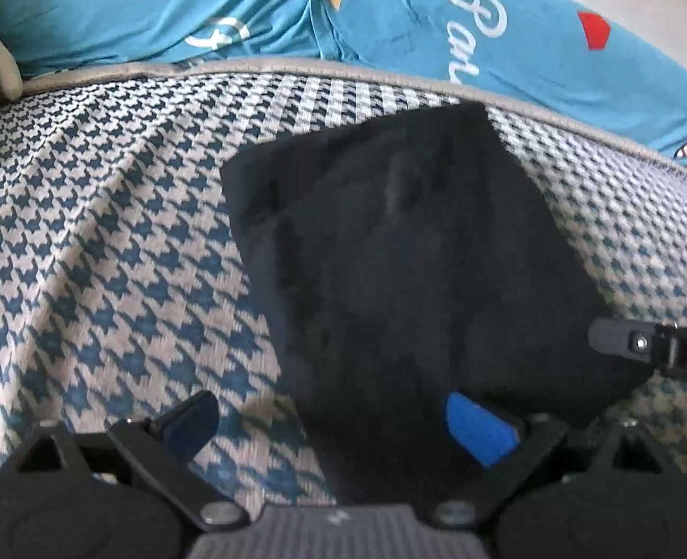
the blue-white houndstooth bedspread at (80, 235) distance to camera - 19.6 centimeters
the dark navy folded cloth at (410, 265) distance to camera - 18.7 centimeters
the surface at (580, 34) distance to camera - 36.6 centimeters
